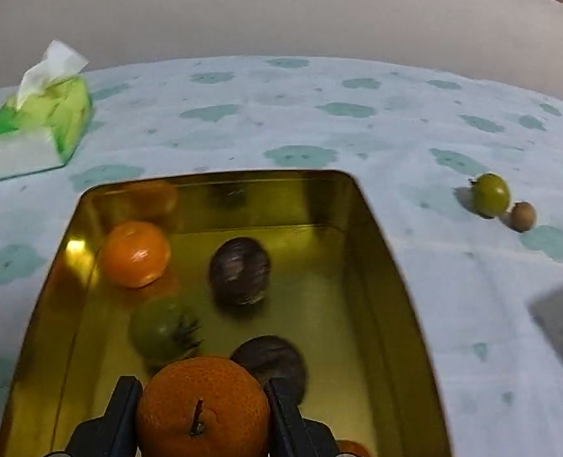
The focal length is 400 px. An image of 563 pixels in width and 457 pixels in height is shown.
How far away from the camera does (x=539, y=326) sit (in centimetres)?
22.8

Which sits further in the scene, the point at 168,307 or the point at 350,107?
the point at 350,107

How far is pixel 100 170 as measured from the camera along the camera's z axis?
0.341 meters

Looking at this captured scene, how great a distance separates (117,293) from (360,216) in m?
0.157

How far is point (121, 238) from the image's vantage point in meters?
0.222

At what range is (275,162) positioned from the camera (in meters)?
0.351

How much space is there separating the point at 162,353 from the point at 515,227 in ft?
0.972

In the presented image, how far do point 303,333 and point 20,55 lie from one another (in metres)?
0.931

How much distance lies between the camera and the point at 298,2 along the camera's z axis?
731 millimetres

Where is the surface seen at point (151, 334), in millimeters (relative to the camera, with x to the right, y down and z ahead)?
(-62, 51, 178)

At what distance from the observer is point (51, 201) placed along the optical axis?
305 mm

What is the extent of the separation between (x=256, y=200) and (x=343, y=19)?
2.201 ft

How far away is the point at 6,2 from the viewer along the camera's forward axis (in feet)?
2.106

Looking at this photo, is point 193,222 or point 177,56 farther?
point 177,56

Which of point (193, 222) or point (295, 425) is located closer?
point (295, 425)

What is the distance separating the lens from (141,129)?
1.327ft

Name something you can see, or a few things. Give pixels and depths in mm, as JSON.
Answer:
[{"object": "green tissue box", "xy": [37, 125], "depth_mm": 318}, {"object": "gold-lined toffee tin", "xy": [387, 260], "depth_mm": 199}, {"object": "green fruit", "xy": [163, 327], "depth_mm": 180}]

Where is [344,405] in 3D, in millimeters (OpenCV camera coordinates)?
(35, 87, 184)
